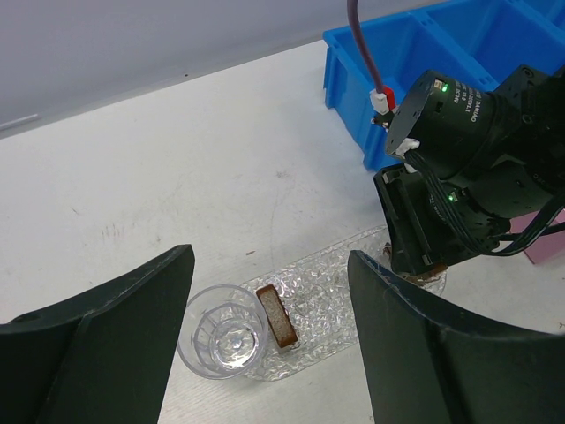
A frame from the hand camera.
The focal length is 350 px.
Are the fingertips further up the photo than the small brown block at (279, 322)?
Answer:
yes
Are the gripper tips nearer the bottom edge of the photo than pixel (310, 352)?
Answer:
no
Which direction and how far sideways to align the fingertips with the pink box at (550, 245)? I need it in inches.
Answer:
12.8 in to the right
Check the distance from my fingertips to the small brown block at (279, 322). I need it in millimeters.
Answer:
190 mm
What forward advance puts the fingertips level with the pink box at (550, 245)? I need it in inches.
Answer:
6.1 in
